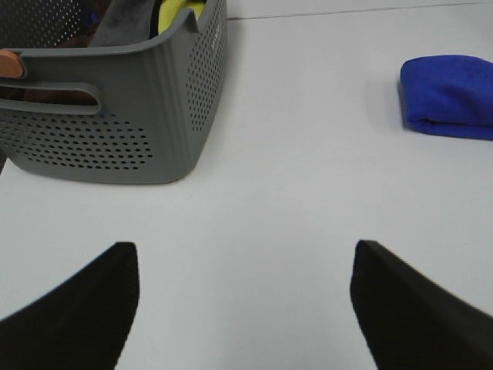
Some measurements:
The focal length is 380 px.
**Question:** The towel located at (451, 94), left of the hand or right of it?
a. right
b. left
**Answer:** a. right

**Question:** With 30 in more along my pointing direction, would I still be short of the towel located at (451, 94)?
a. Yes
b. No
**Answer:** b. No

